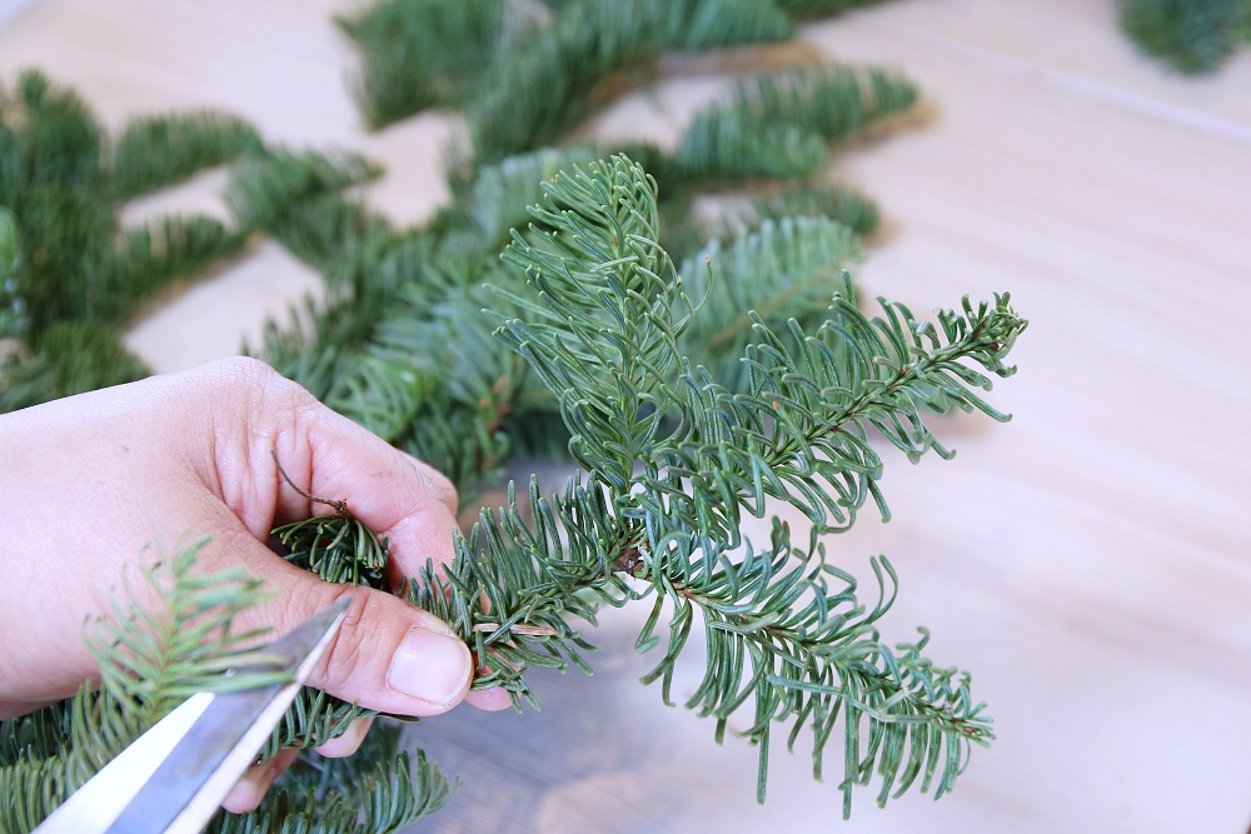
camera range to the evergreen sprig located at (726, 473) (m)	0.207
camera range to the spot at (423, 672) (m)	0.235
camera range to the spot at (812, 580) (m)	0.219
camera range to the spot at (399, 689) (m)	0.237
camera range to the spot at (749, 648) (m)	0.224
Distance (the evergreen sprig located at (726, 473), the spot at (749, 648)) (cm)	3.7
